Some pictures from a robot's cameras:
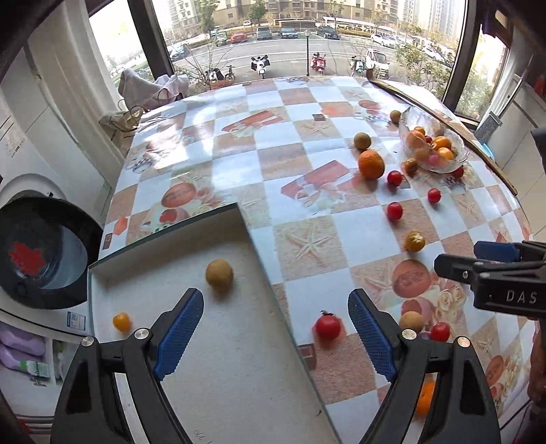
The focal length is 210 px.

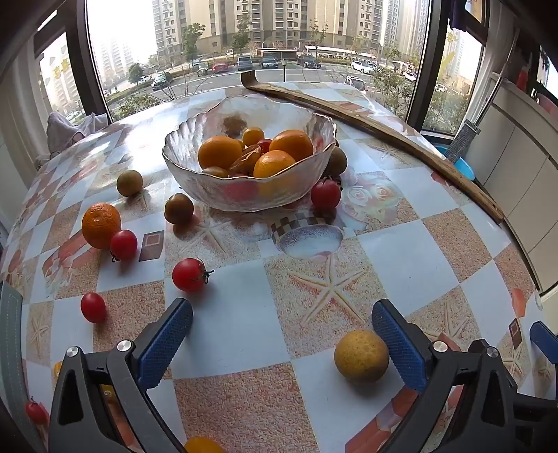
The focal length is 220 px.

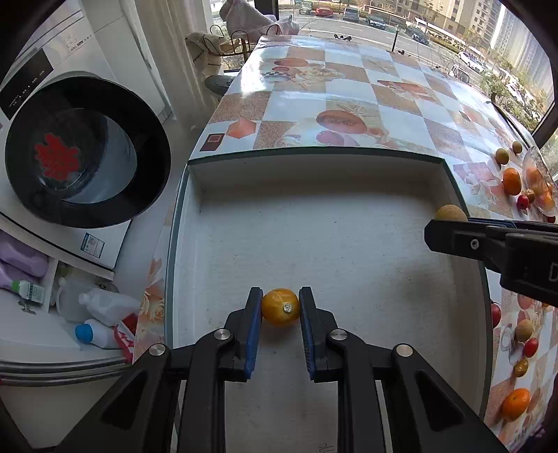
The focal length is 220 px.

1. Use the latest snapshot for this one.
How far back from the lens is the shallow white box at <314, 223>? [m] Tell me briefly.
Approximately 0.151 m.
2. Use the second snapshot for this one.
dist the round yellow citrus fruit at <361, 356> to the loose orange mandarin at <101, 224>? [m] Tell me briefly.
Around 0.183 m.
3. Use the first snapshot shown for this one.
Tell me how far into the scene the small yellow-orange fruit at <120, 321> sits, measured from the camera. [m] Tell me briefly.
Around 0.169 m.
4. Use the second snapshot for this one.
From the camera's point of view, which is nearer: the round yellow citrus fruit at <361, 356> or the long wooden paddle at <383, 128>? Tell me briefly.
That's the round yellow citrus fruit.
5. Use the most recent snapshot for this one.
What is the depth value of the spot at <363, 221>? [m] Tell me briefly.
The depth is 0.151 m.
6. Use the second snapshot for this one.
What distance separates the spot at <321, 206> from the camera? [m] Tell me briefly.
Around 0.147 m.
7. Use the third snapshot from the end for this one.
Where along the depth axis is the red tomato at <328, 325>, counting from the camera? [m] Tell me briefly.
It's roughly 0.159 m from the lens.
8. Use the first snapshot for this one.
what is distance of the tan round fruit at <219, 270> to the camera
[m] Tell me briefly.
Around 0.181 m.
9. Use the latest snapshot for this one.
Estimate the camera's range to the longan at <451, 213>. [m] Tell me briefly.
Estimated at 0.103 m.
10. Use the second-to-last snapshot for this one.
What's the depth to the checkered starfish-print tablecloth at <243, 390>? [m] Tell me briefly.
The checkered starfish-print tablecloth at <243, 390> sits about 0.087 m away.
